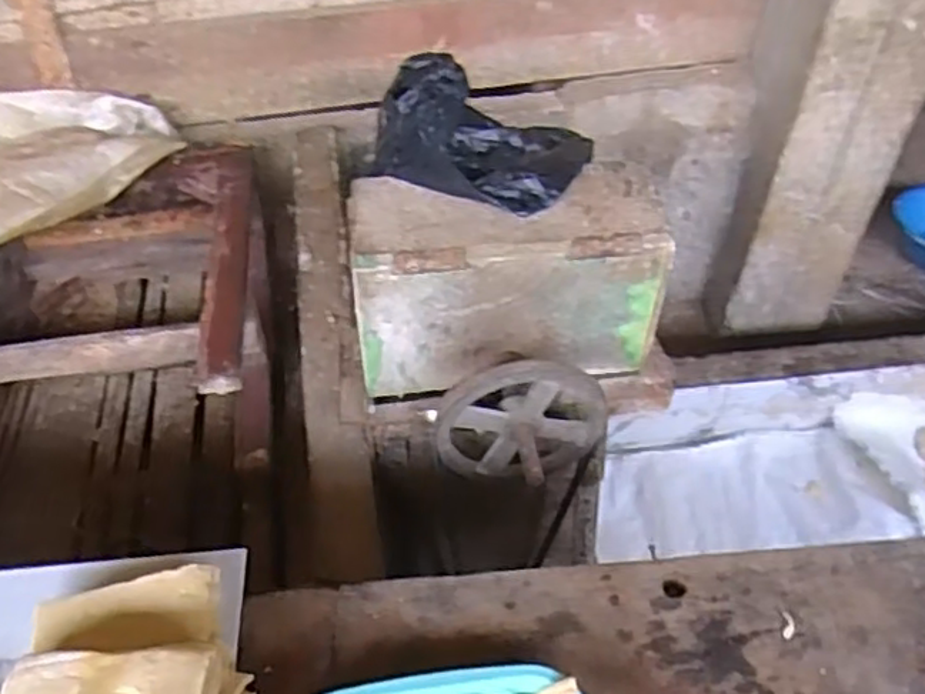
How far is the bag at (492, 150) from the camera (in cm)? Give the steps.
Edge pixels: (380, 107), (590, 161)
Physical size ~ 24.5 cm
Size in pixels = sqrt((590 - 380)**2 + (161 - 107)**2) = 217 px
Focal length ~ 870 px
Distance = focal length * physical size / size in pixels = 870 * 24.5 / 217 = 98.2 cm
